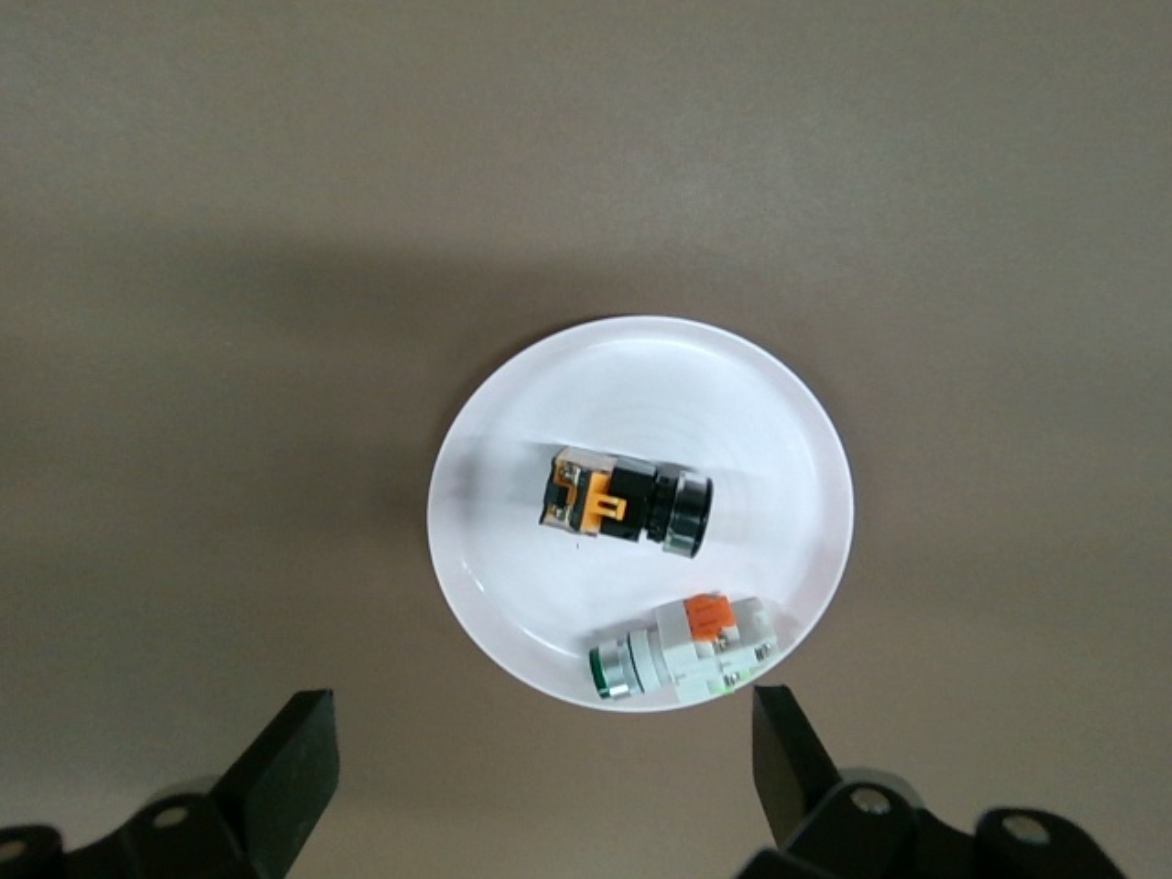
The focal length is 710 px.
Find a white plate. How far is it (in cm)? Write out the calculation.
Location: (652, 389)
Endpoints: (445, 596), (832, 425)
Size in pixels = sqrt((832 - 445)^2 + (596 - 425)^2) = 423 px
Real size: about 18.5 cm
Depth = focal length * real size / size in pixels = 710 * 18.5 / 423 = 31.1 cm
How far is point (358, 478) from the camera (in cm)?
32.2
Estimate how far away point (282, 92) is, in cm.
27.7
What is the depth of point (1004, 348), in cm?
30.4
